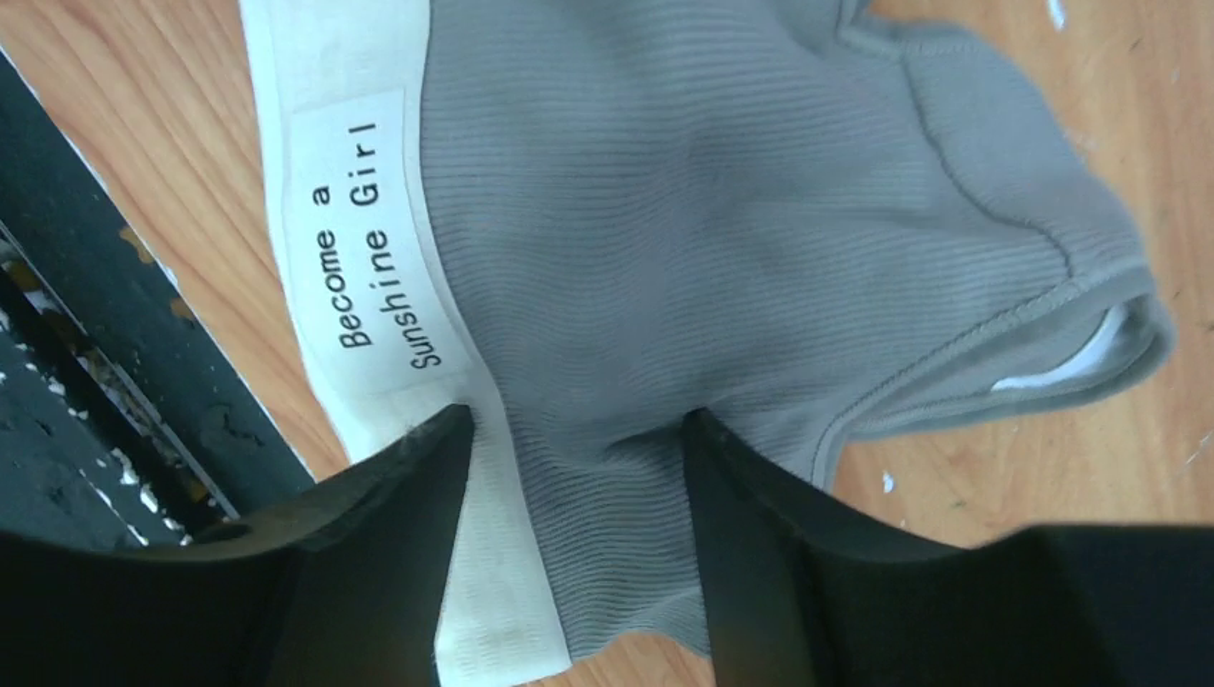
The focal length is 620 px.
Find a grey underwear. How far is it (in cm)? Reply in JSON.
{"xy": [687, 201], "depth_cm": 12.7}
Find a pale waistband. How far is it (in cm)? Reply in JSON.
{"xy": [358, 229], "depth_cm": 12.3}
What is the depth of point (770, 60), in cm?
11.7
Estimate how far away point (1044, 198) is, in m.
0.131
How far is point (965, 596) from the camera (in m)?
0.040
